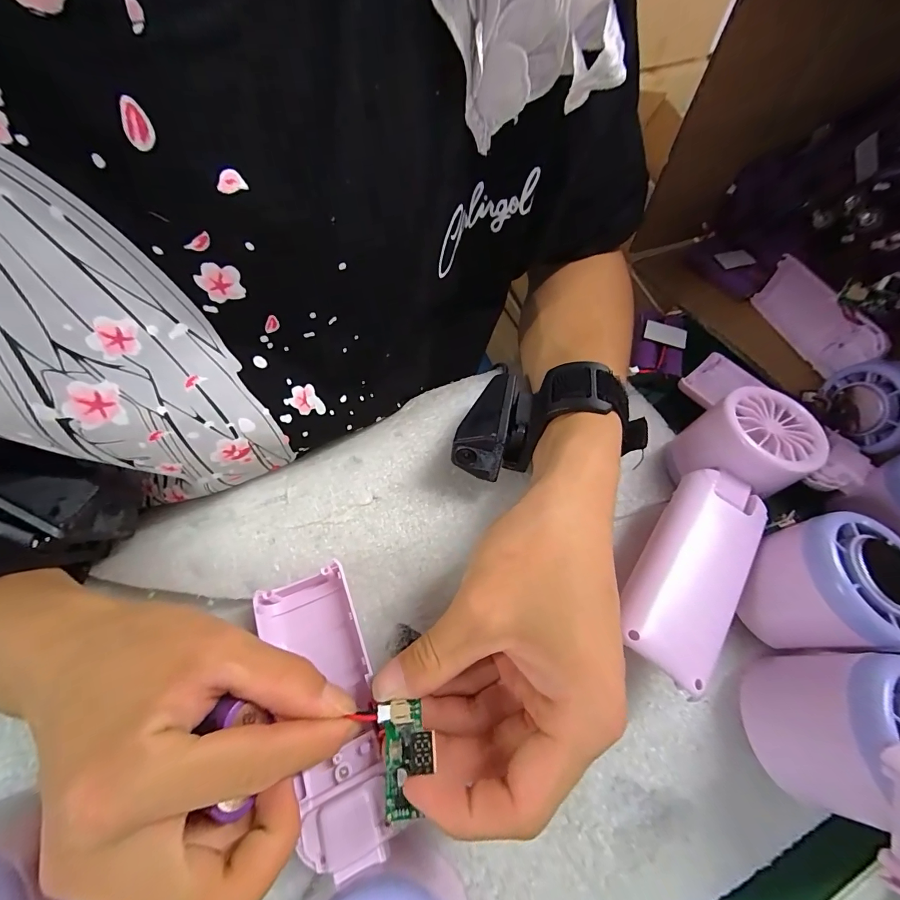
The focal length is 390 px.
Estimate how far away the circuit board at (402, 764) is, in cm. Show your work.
Edges: (402, 700), (411, 820)
True size ≈ 4.3 cm
Apparent size = √((411 − 402)² + (820 − 700)²) = 120 px
Distance from the camera = focal length × true size ÷ apparent size = 390 × 4.3 ÷ 120 = 14.0 cm
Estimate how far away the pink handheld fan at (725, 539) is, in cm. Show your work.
Edges: (780, 391), (640, 656)
True size ≈ 15.5 cm
Apparent size = √((780 − 640)² + (656 − 391)²) = 300 px
Distance from the camera = focal length × true size ÷ apparent size = 390 × 15.5 ÷ 300 = 20.1 cm
